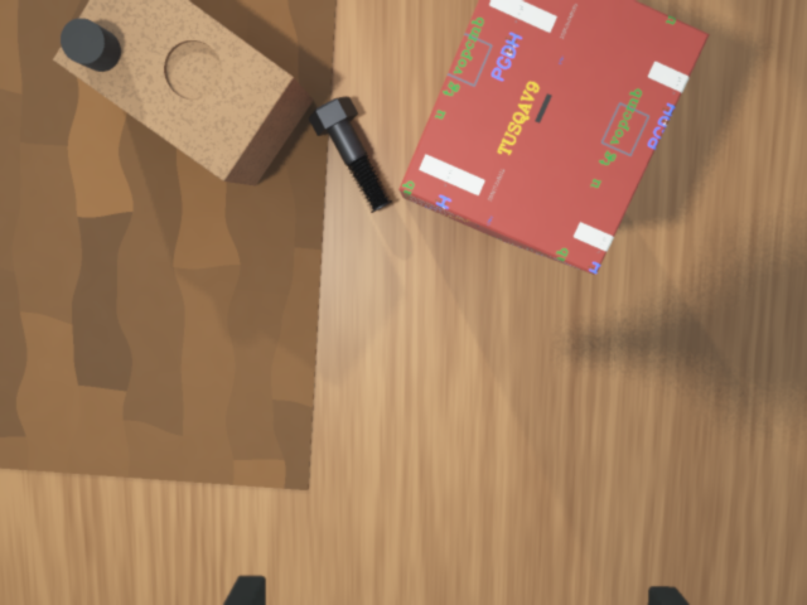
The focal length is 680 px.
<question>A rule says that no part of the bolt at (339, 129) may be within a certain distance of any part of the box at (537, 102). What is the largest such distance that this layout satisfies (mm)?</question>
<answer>7</answer>
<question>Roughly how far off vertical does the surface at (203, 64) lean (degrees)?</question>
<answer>90</answer>
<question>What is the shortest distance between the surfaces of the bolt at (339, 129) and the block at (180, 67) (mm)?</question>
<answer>6</answer>
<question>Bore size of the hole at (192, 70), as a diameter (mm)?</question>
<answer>30</answer>
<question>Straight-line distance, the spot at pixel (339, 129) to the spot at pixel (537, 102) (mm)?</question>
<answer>209</answer>
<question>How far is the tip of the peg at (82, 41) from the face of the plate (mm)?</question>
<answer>20</answer>
